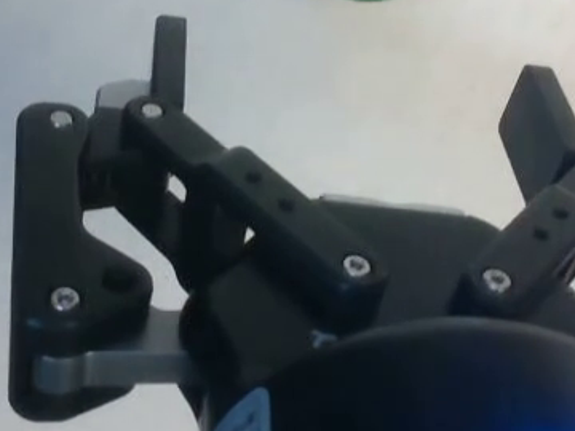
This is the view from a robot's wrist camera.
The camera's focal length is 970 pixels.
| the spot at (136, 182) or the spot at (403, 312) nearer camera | the spot at (403, 312) |
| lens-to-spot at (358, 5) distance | 35.2 cm |
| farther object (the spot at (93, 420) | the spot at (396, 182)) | the spot at (93, 420) |
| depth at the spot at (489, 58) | 36.7 cm |
